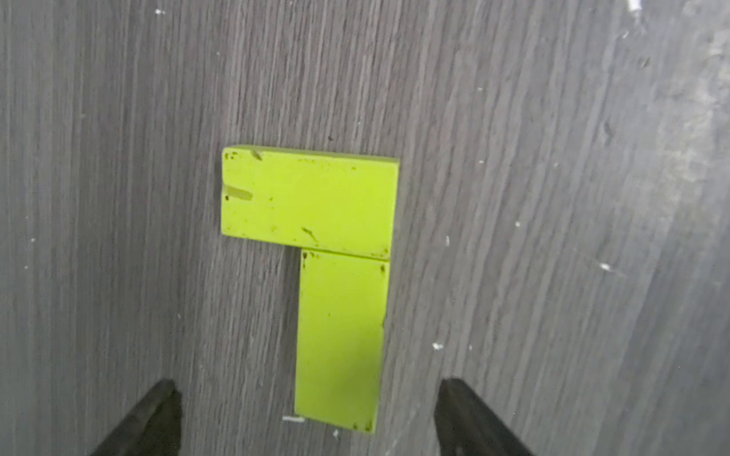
Relative to the camera, the spot at (155,274) sits at a depth of 0.157 m.
Measured in 3D, the distance from the spot at (490,16) to the spot at (246,50) is 0.081 m.
In this photo, of the spot at (49,438) and the spot at (490,16), the one closer to the camera is the spot at (490,16).
The spot at (246,50) lies at roughly 0.128 m from the camera.
The spot at (225,415) appears at a camera distance of 0.169 m.
In camera coordinates, the spot at (459,45) has a depth of 0.121 m.
The spot at (42,160) is at a depth of 0.151 m.
The straight-line distance between the spot at (225,415) and the spot at (155,274) is 0.066 m.
